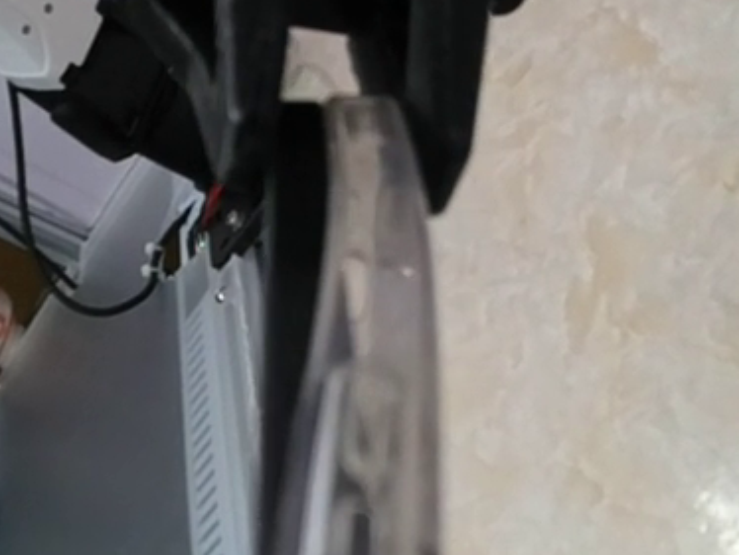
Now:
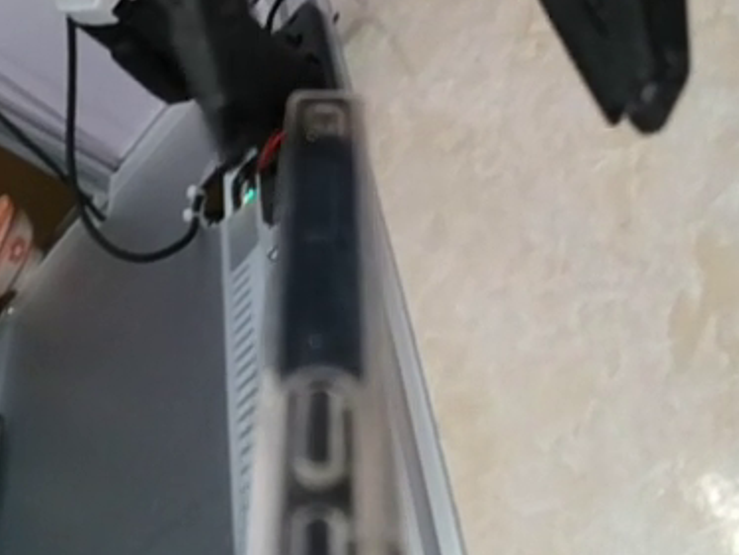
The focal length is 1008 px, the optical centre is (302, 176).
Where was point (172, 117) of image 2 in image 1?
[133, 181]
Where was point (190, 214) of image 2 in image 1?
[148, 269]
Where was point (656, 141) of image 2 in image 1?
[550, 137]
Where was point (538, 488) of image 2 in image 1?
[455, 484]
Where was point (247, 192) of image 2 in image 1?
[200, 241]
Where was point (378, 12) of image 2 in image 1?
[308, 55]
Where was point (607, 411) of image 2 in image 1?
[513, 400]
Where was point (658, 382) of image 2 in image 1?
[557, 365]
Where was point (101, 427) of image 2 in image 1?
[78, 485]
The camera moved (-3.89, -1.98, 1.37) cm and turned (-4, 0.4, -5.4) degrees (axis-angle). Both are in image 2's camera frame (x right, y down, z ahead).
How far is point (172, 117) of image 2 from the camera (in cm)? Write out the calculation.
Match in image 1: (133, 181)
Lens distortion: small
Without the rotation = (133, 181) rotated by (4, -0.4, 5.4) degrees = (129, 94)
Disparity in x = 129 - 172 = -43 px
Pixels from centre = 129 - 302 = -173 px
Depth = (focal length × move right - pixels from centre × move ahead) / disparity = (1008 × (-3.89) - (-173) × 1.37) / (-43) = (-3921.12 - (-237.01)) / (-43) = -3684.11 / (-43) = 85.7 cm
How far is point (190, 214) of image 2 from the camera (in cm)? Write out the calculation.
Match in image 1: (148, 269)
Lens distortion: small
Without the rotation = (148, 269) rotated by (4, -0.4, 5.4) degrees = (137, 183)
Disparity in x = 137 - 190 = -53 px
Pixels from centre = 137 - 302 = -165 px
Depth = (focal length × move right - pixels from centre × move ahead) / disparity = (1008 × (-3.89) - (-165) × 1.37) / (-53) = (-3921.12 - (-226.05)) / (-53) = -3695.07 / (-53) = 69.7 cm
